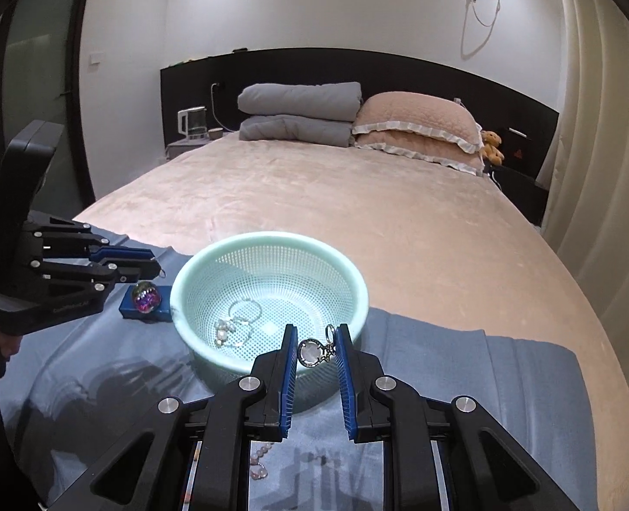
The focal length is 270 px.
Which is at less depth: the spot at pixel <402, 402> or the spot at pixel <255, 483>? The closer one is the spot at pixel <402, 402>.
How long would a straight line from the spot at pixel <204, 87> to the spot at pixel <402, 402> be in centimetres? Estimated: 215.5 centimeters.
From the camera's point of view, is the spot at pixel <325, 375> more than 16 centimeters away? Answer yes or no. yes
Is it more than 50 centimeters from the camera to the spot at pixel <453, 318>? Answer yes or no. no
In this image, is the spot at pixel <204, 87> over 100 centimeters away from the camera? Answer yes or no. yes
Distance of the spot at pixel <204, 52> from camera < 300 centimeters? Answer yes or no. yes
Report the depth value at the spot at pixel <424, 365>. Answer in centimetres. The camera is 27.4 centimeters from the spot at pixel <424, 365>.
